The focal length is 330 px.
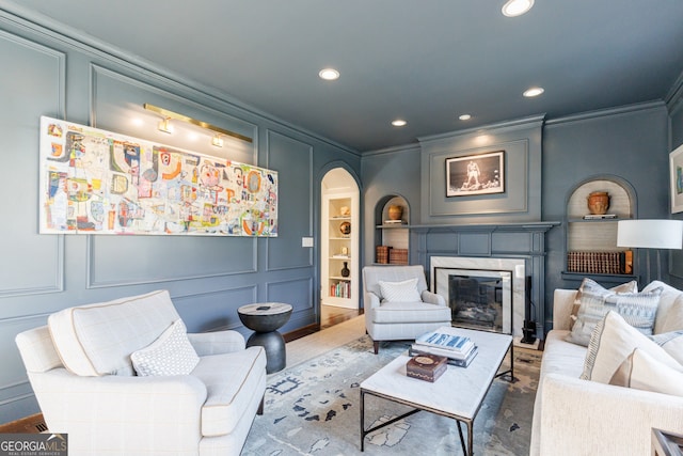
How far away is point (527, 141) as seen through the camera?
4.14m

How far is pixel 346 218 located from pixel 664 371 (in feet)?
16.2

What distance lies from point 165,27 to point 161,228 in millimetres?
1542

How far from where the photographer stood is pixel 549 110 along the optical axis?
12.5ft

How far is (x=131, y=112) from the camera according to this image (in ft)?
9.02

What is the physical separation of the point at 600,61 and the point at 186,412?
3760 mm

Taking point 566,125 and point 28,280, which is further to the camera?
point 566,125

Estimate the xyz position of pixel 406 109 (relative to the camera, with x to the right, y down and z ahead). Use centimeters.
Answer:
(74, -136, 382)

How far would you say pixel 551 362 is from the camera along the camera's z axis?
201 centimetres

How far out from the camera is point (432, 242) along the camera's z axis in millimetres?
4754

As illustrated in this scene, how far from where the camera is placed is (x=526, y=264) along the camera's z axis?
4082 millimetres

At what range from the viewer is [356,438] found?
196cm

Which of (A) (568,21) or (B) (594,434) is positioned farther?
(A) (568,21)

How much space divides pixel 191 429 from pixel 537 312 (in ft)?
13.2

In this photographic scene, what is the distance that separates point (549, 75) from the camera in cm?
297

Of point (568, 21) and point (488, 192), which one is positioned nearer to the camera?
point (568, 21)

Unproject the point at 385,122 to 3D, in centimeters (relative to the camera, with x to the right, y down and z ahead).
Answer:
(56, -134, 423)

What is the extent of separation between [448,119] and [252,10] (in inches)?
108

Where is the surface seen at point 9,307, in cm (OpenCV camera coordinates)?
(-212, 50, 212)

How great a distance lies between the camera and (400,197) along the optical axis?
17.8ft

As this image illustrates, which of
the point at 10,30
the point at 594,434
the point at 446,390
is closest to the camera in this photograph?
the point at 594,434

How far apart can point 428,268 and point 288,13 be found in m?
3.64

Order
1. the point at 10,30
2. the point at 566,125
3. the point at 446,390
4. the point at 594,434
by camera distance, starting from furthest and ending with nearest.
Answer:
the point at 566,125
the point at 10,30
the point at 446,390
the point at 594,434
